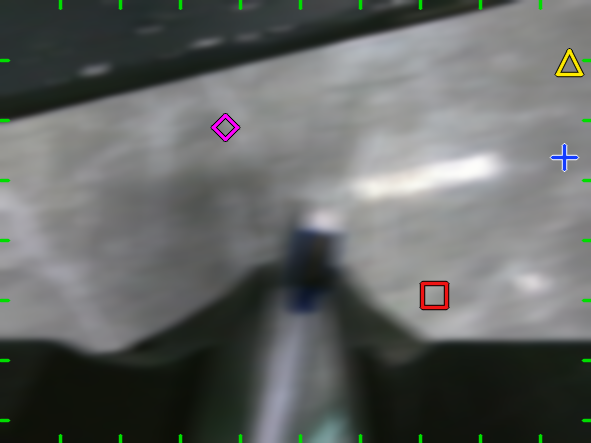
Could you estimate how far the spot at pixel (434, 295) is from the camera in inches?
6.0 inches.

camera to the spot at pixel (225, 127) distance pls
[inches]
5.5 inches.

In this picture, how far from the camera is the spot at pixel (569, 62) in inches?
The depth is 5.1 inches.

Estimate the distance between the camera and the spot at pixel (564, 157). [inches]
About 5.4 inches.

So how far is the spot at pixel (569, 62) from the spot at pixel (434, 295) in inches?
I'd say 3.7 inches.

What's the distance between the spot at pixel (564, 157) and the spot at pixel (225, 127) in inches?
About 4.8 inches, straight-line.

